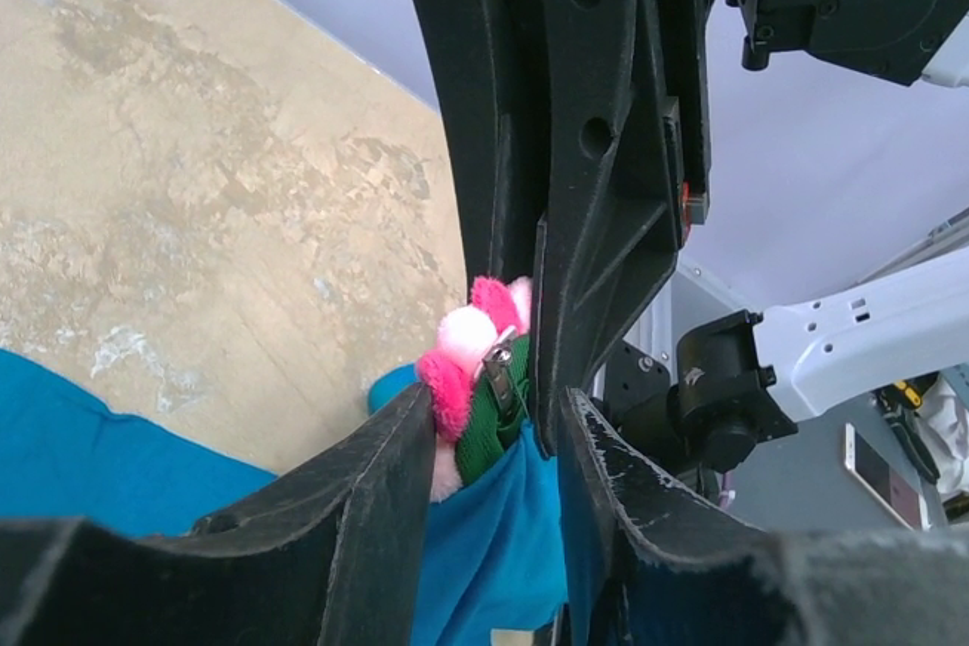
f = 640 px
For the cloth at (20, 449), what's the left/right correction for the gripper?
The sideways correction needed to align the end effector with the cloth at (20, 449) is 21.9cm to the left.
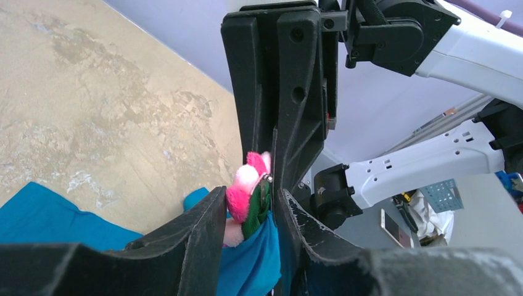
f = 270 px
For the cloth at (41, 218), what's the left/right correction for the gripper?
The sideways correction needed to align the end effector with the cloth at (41, 218) is 22.7cm to the left.
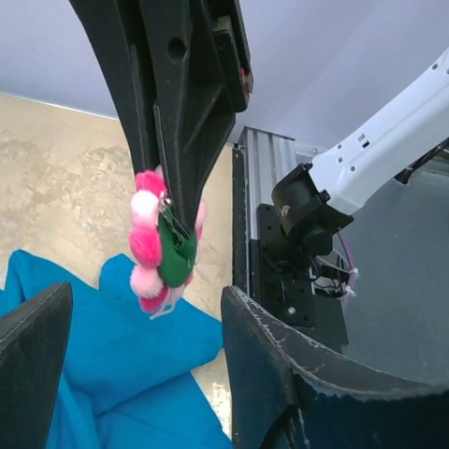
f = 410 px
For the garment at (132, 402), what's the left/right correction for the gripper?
The sideways correction needed to align the end effector with the garment at (132, 402) is 2.7cm to the left.
